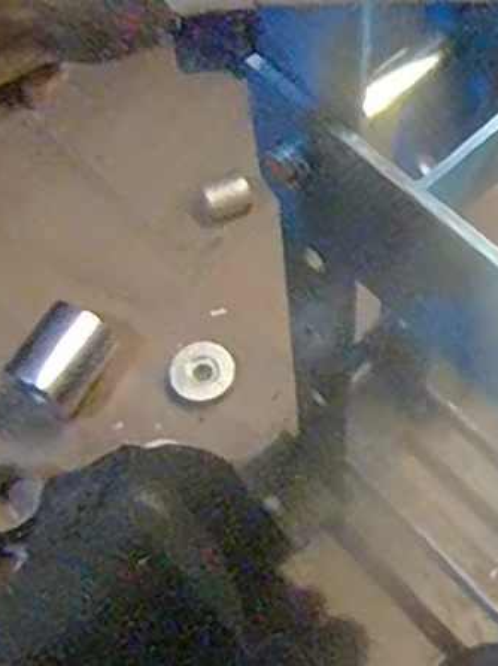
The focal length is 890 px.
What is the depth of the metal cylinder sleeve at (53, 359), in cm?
99.9
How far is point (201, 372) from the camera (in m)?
1.025
